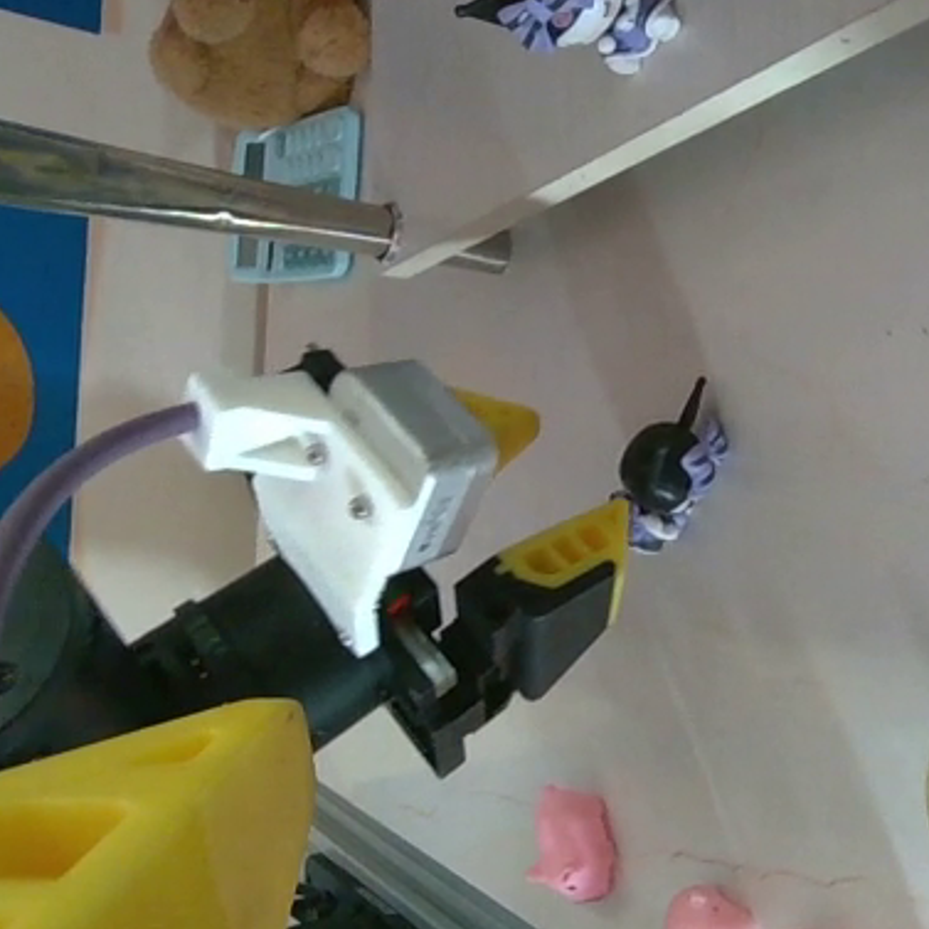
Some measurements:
### To centre the dark purple-and-white figurine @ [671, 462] in a zoomed-in view, which direction should the image itself be dragged, right or left?
Left.

### Looking at this photo's reflection in a mirror, which side of the picture is the dark purple-and-white figurine on, left or right?
Left.

